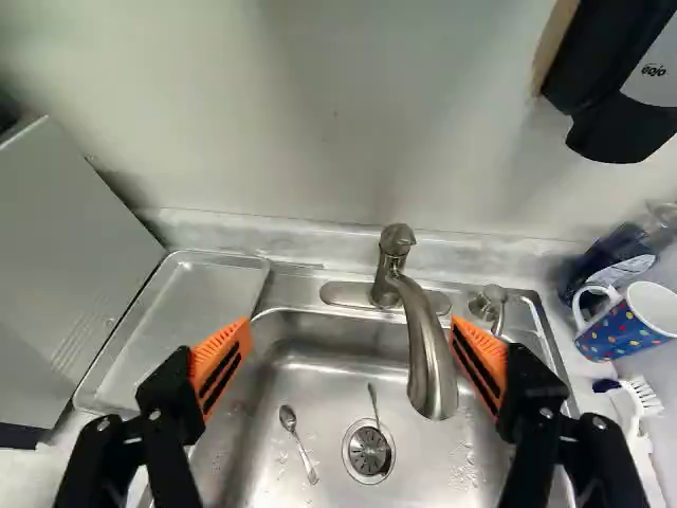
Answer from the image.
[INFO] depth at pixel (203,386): 12.6 centimetres
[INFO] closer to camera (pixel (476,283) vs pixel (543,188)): pixel (543,188)
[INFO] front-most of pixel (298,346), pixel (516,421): pixel (516,421)
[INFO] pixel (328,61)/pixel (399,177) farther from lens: pixel (399,177)
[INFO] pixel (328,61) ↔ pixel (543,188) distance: 36.7 centimetres
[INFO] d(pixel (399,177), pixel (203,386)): 38.6 centimetres
